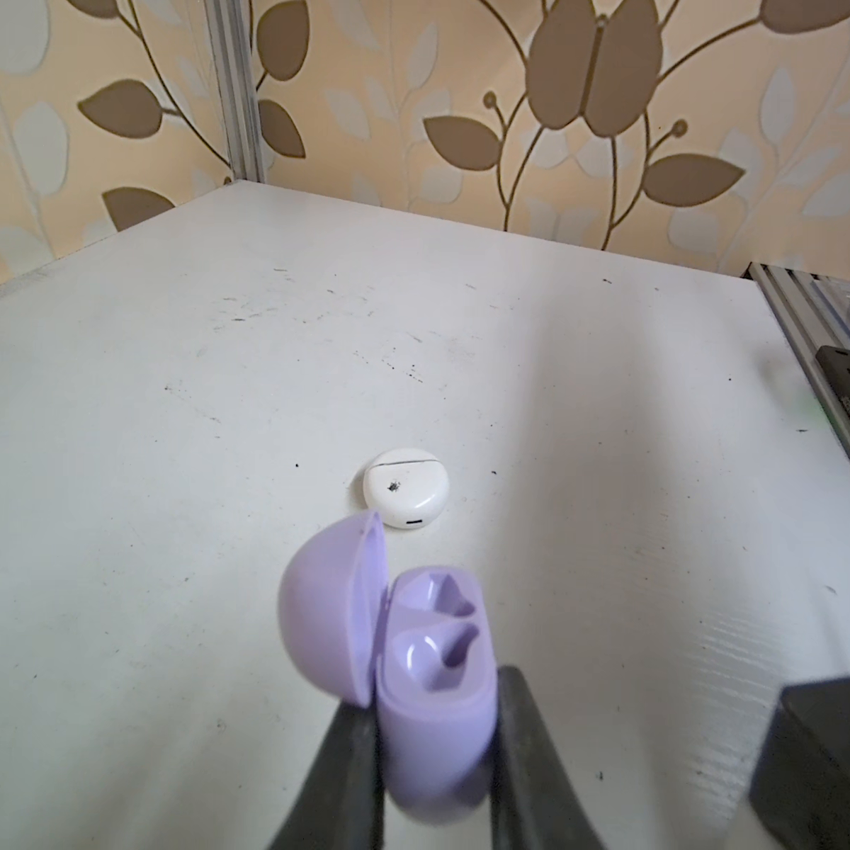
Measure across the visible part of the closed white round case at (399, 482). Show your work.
Actual span ~ 4.7 cm
Endpoints: (374, 459), (436, 516)
Span in the image = sqrt((436 - 374)**2 + (516 - 459)**2) = 84 px
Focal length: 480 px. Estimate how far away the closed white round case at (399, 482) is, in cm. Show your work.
Distance = focal length * actual span / span in the image = 480 * 4.7 / 84 = 26.9 cm
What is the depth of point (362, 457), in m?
0.30
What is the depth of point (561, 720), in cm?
20.1
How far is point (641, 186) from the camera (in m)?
0.61
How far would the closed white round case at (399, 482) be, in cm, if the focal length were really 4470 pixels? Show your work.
Distance = focal length * actual span / span in the image = 4470 * 4.7 / 84 = 250.1 cm
